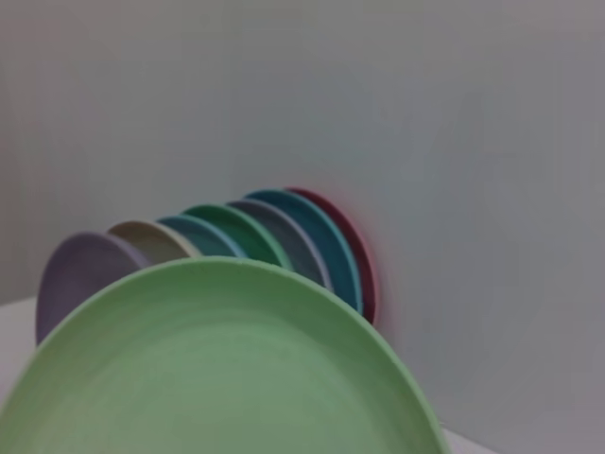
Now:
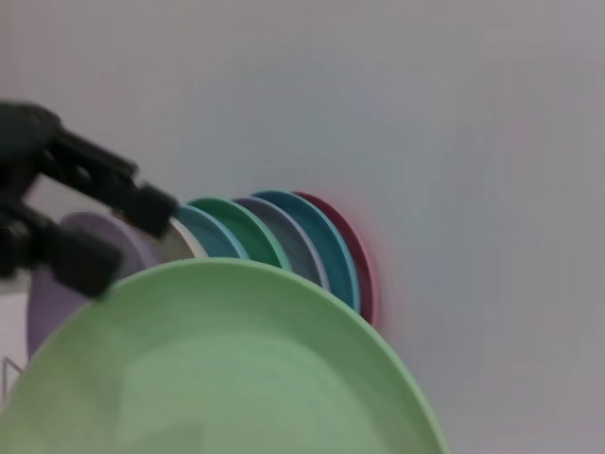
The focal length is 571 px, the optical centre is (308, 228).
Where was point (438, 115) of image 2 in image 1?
[425, 108]
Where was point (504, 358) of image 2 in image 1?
[503, 342]
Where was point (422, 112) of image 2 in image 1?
[409, 105]
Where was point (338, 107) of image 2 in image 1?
[326, 103]
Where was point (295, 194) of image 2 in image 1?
[293, 192]
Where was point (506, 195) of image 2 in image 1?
[497, 185]
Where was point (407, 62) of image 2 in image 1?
[392, 56]
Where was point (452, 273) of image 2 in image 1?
[448, 263]
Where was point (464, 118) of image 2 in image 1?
[452, 111]
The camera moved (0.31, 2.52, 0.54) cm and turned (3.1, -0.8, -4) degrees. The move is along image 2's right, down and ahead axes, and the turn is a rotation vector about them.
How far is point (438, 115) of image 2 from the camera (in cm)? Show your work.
Same point in image 1: (425, 108)
Lens distortion: small
Corrected for the turn = (425, 108) rotated by (-3.1, 0.8, 4) degrees = (439, 148)
Parallax in y = 148 - 115 = 33 px
Pixels from centre = 148 - 228 = -80 px
Depth = (focal length × move down - pixels from centre × move ahead) / parallax = (571 × 2.52 - (-80) × 0.54) / 33 = (1438.92 - (-43.2)) / 33 = 1482.12 / 33 = 44.9 cm
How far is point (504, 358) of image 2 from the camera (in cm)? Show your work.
Same point in image 1: (503, 342)
Lens distortion: small
Corrected for the turn = (503, 342) rotated by (-3.1, 0.8, 4) degrees = (505, 389)
Parallax in y = 389 - 358 = 31 px
Pixels from centre = 389 - 228 = 161 px
Depth = (focal length × move down - pixels from centre × move ahead) / parallax = (571 × 2.52 - 161 × 0.54) / 31 = (1438.92 - 86.94) / 31 = 1351.98 / 31 = 43.6 cm
